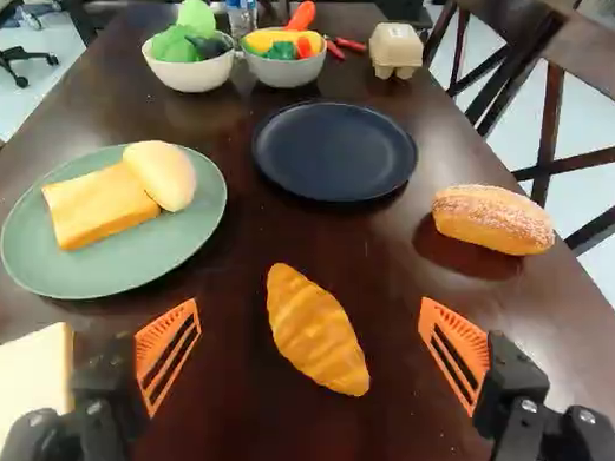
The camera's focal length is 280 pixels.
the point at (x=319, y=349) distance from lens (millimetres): 229
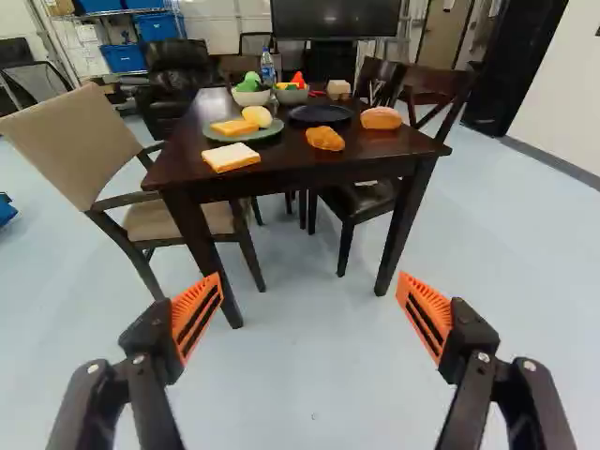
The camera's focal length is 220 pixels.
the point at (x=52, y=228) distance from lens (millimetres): 1544
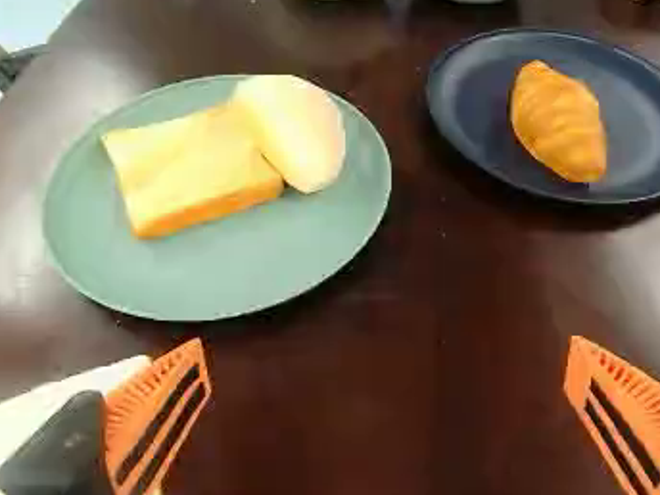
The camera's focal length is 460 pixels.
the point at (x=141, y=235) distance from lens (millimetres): 344
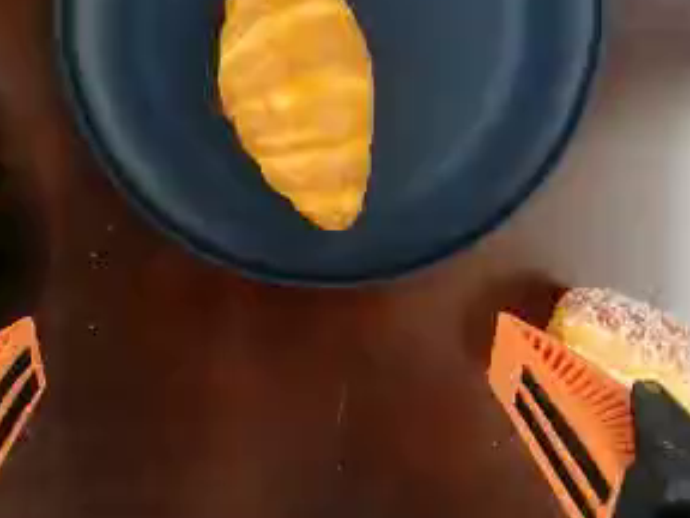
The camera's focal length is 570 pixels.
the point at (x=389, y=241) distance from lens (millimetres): 288
